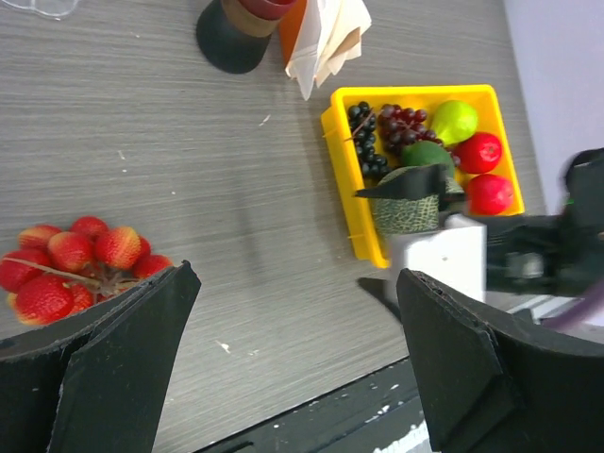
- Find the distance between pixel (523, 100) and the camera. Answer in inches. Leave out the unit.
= 33.2
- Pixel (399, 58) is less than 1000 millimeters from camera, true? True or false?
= true
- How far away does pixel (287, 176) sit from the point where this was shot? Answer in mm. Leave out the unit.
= 503
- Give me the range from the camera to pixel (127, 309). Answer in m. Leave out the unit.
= 0.098
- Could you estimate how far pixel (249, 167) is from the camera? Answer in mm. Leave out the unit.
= 477
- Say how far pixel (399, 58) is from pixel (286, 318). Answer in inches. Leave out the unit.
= 19.2
